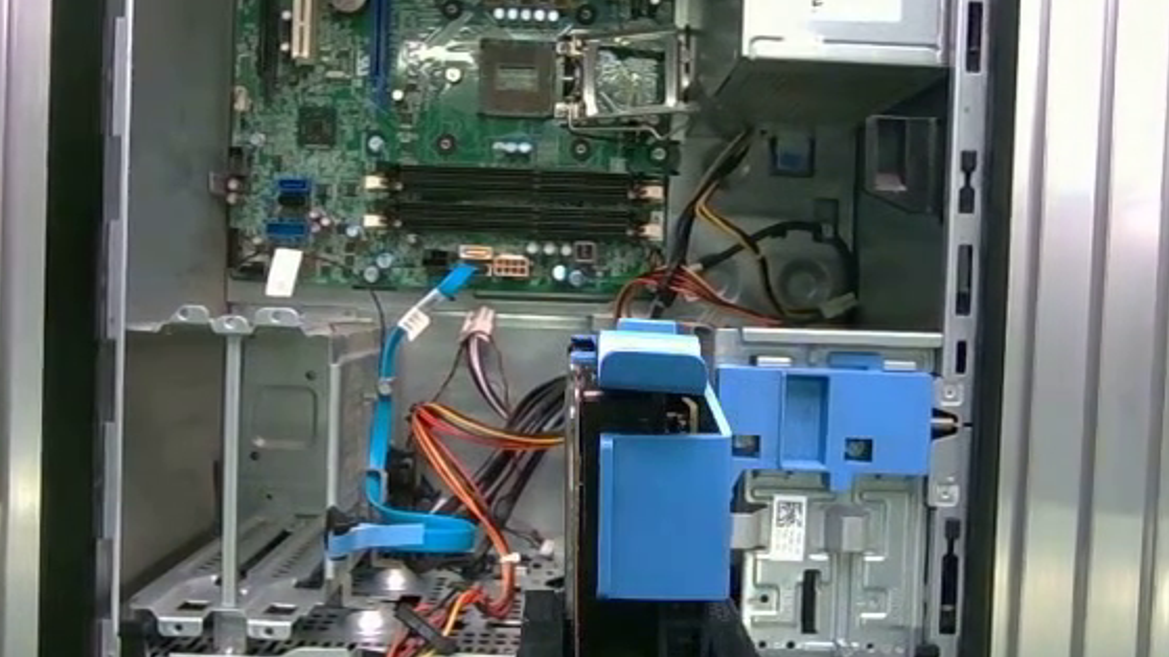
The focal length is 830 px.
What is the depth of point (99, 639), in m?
0.309
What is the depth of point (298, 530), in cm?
43.9
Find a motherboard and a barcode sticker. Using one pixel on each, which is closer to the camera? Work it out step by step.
Motherboard: at (456, 82), depth ≈ 45.4 cm
Barcode sticker: at (787, 509), depth ≈ 31.6 cm
Depths: 31.6 < 45.4
Closer: barcode sticker
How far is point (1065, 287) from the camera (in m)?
0.482
